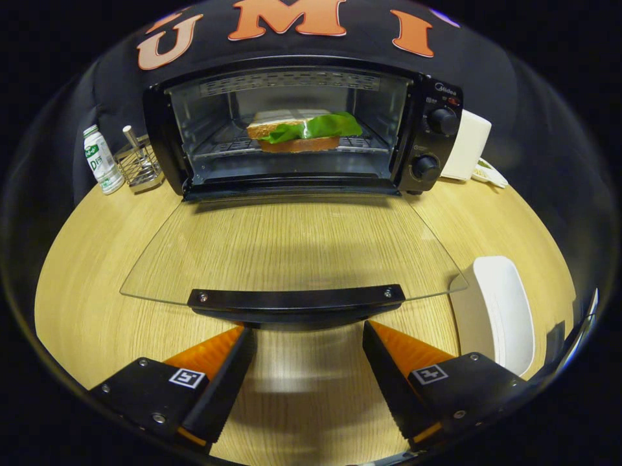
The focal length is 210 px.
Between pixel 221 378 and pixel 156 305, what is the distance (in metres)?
0.120

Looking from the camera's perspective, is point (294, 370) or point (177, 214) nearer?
point (294, 370)

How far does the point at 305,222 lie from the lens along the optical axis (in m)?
0.228

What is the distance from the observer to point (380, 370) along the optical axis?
9.1cm

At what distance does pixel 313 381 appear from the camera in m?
0.112

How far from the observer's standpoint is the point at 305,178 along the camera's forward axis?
21.9 centimetres

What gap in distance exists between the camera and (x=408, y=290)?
17.1 cm

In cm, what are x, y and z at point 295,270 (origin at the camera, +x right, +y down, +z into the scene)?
(-1.4, 3.8, 18.2)

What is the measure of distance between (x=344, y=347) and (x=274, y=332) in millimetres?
54

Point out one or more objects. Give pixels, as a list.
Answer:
- white dish (499, 310)
- toaster oven (299, 129)
- tabletop (98, 291)

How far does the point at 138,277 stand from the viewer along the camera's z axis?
157 millimetres

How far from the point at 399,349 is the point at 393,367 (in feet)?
0.063

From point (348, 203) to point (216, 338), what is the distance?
218 mm

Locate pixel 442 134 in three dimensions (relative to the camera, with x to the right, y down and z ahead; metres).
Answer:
(0.132, -0.115, 0.161)

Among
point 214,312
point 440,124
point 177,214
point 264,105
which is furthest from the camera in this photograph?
point 264,105

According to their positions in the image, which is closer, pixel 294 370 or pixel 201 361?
pixel 201 361

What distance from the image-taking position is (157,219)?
0.221m

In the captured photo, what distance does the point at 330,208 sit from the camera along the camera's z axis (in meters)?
0.249
